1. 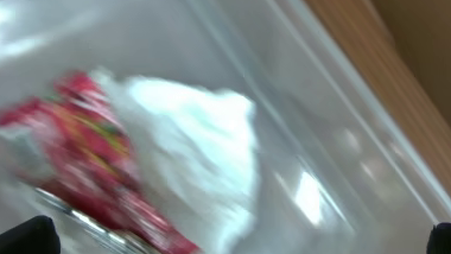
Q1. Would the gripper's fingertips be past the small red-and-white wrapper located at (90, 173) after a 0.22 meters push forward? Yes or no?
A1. yes

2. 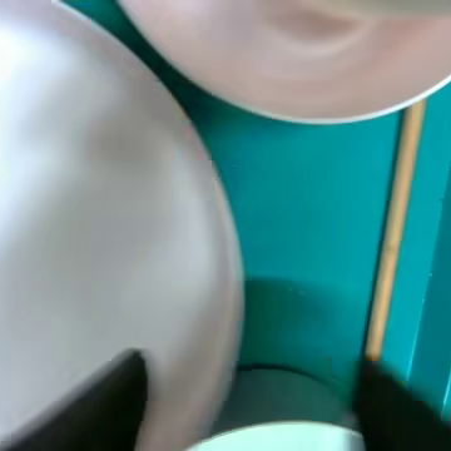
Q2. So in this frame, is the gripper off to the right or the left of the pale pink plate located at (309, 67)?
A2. left

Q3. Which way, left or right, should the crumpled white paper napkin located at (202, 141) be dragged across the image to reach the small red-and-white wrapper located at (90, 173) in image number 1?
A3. left

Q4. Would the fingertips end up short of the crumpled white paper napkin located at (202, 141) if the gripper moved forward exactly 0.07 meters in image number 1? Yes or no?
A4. yes

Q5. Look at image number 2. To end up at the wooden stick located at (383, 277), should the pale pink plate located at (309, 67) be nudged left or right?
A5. right

